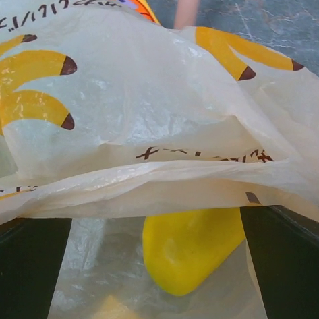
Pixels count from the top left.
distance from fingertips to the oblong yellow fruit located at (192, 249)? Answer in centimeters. roughly 3.8 cm
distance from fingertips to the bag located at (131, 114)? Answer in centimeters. roughly 5.0 cm
